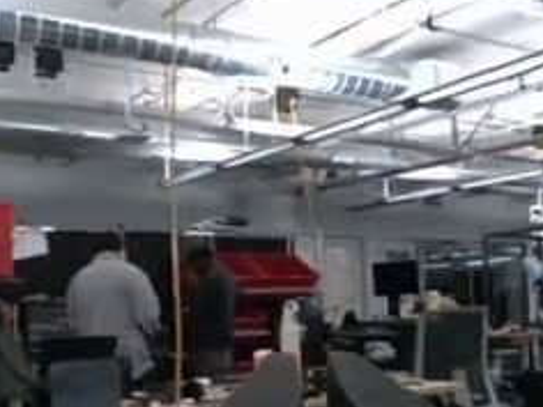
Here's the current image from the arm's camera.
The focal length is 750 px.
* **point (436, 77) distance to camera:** 5.11 meters
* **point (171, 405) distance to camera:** 2.50 meters
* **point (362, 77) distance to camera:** 4.93 meters
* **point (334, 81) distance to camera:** 4.87 meters
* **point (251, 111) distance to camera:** 5.34 meters
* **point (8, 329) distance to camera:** 0.51 meters
